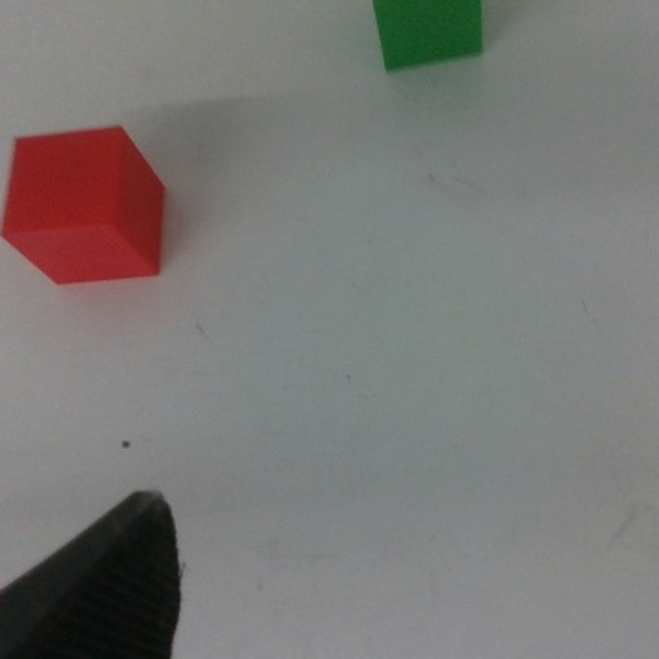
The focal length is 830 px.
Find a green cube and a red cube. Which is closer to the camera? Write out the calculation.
Green cube: pixel (425, 39), depth ≈ 40.5 cm
Red cube: pixel (83, 204), depth ≈ 35.7 cm
Depths: 35.7 < 40.5
Answer: red cube
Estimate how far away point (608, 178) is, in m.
0.38
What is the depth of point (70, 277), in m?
0.40
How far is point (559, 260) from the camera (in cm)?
37.1
